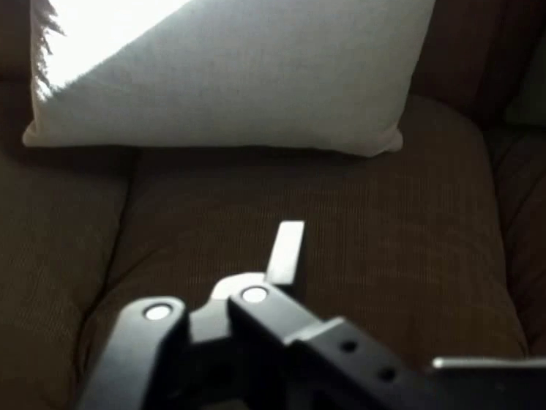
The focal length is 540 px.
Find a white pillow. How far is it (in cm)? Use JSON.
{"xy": [230, 31], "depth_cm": 48.3}
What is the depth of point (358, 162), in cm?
71.2
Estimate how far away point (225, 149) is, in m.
0.72
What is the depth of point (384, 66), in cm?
56.3
